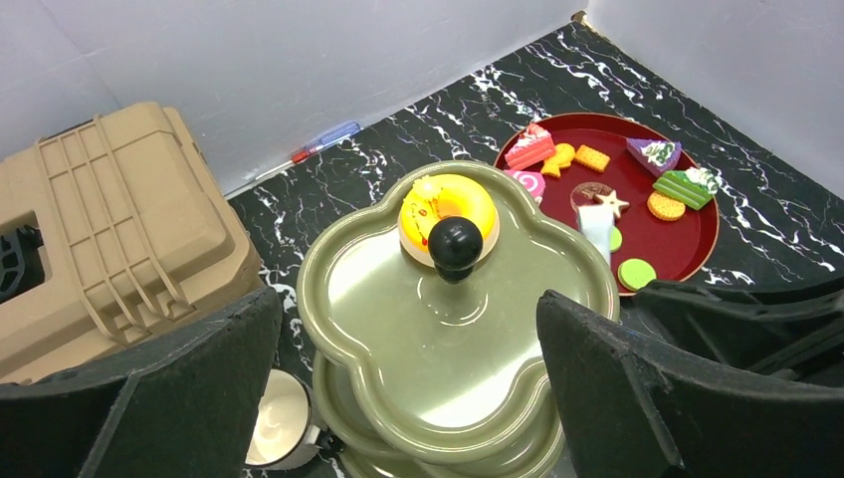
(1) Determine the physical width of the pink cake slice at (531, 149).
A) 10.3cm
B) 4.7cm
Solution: B
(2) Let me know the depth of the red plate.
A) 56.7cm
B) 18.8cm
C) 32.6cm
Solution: A
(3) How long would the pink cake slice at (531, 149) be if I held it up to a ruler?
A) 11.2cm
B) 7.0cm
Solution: B
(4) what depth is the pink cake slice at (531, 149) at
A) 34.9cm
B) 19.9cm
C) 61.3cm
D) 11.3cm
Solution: C
